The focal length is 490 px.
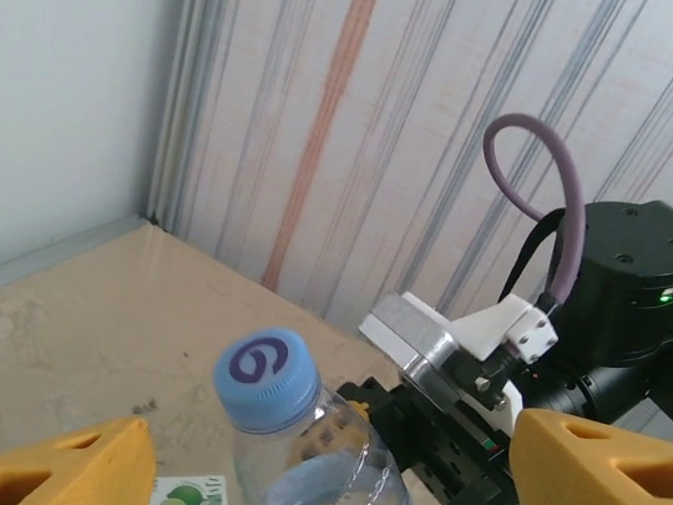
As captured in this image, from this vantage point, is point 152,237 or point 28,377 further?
point 152,237

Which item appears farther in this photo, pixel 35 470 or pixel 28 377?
pixel 28 377

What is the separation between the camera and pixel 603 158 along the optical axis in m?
0.648

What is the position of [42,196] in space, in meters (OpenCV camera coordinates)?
(-0.459, -0.088, 0.743)

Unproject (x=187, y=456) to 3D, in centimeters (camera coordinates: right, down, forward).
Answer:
(-16.1, 22.0, 51.6)

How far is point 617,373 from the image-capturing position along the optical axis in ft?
0.774

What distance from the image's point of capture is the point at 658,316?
8.38 inches

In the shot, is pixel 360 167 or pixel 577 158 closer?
pixel 577 158

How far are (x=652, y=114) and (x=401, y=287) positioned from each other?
1.377 feet

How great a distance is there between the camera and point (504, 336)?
0.590 feet

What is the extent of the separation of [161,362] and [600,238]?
0.543 m

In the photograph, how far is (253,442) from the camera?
0.524ft

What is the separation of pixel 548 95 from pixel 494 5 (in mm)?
137

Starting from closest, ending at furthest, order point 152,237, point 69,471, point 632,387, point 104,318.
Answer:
1. point 69,471
2. point 632,387
3. point 104,318
4. point 152,237

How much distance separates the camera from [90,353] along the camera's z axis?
58.5cm

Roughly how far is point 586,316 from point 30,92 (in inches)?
28.36

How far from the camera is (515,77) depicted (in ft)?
2.138

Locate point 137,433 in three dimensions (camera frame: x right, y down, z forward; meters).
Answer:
(-0.036, 0.033, 0.087)

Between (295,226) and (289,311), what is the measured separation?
0.494ft

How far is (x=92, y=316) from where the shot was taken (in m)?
0.639

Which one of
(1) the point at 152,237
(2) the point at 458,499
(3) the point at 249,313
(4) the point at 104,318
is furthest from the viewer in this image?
(1) the point at 152,237

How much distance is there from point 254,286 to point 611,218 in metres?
0.652

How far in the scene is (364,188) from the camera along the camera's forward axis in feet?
2.558
